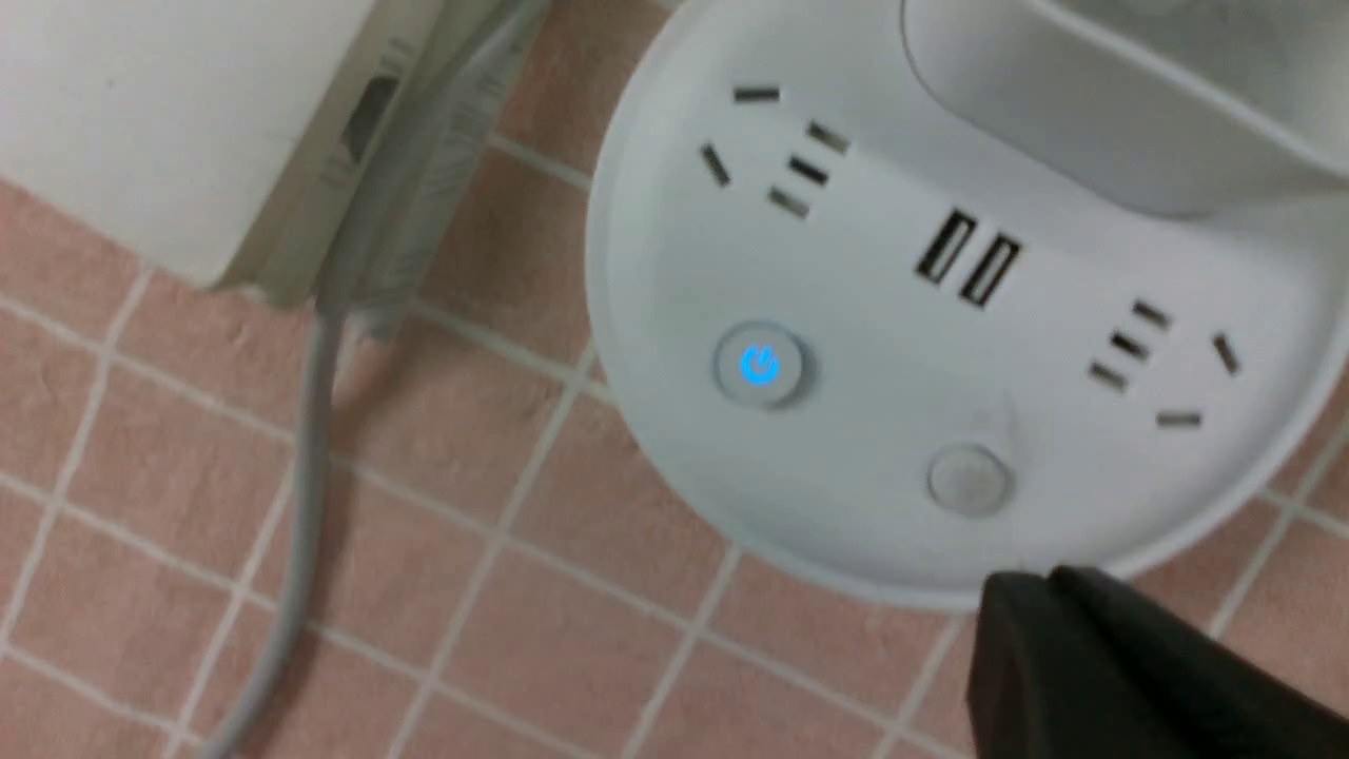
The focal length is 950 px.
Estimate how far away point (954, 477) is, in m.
0.168
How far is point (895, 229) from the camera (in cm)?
16.4
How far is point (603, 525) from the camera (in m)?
0.208
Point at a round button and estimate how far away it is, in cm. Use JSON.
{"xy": [761, 362], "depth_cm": 16.7}
